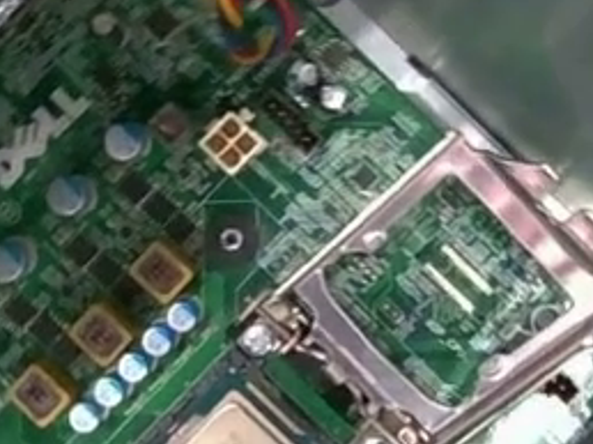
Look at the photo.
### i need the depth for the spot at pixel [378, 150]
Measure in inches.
The camera sees the spot at pixel [378, 150] at a depth of 7.9 in.

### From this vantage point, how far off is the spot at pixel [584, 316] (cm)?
From the lens, the spot at pixel [584, 316] is about 17.7 cm away.

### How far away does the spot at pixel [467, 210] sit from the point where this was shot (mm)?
The z-distance from the camera to the spot at pixel [467, 210] is 202 mm.

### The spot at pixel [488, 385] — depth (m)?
The spot at pixel [488, 385] lies at roughly 0.188 m from the camera.

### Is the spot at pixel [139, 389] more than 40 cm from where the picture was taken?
no

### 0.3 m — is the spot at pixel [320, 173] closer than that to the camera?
yes

